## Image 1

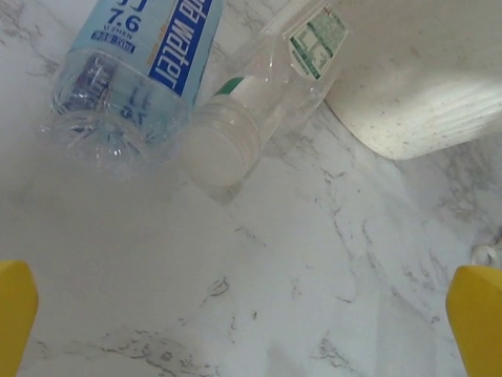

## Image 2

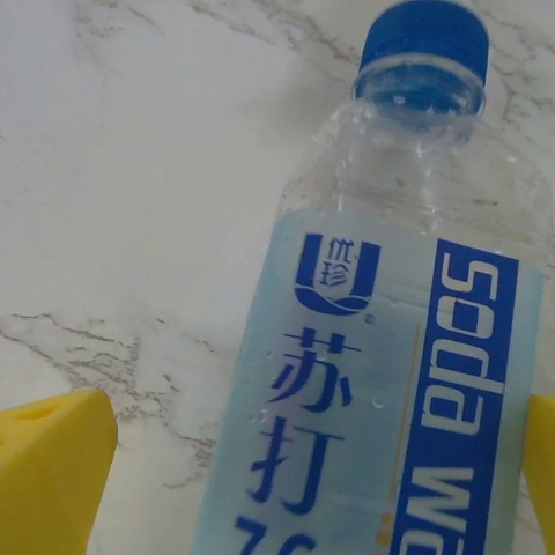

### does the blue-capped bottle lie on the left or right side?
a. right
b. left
a

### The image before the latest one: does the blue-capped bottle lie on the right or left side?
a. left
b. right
a

